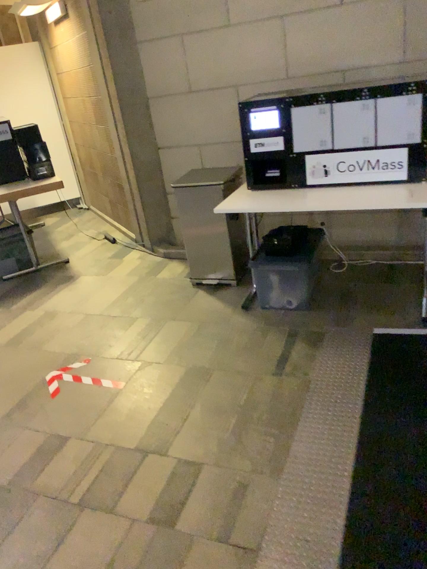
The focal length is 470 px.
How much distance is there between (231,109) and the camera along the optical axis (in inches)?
141

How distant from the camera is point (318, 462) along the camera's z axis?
1.82 m

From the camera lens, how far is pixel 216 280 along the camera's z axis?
3.43 m

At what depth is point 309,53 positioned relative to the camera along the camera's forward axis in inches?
127

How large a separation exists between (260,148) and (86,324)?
1601 millimetres

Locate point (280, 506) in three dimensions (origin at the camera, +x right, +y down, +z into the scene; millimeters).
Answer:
(242, 815, 1677)

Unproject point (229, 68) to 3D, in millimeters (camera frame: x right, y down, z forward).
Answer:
(122, -1540, 3459)

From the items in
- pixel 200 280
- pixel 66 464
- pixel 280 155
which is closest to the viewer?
pixel 66 464

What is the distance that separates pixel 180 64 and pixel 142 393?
252 cm

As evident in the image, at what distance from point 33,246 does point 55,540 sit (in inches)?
135

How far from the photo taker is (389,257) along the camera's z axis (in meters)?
3.37

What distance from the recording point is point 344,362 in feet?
7.78

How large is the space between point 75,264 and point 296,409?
2.75m

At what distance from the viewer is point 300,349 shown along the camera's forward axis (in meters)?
2.55

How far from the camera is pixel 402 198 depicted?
246cm

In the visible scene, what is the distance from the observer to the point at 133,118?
3.86 m

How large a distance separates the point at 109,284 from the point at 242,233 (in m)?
1.13

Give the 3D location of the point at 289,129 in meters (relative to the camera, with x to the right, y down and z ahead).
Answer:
(0.44, -0.85, 2.68)

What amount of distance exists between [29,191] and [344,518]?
3.49 metres

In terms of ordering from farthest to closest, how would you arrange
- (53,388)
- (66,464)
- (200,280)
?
(200,280) > (53,388) > (66,464)

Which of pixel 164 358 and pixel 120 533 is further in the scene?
pixel 164 358

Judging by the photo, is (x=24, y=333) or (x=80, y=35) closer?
(x=24, y=333)
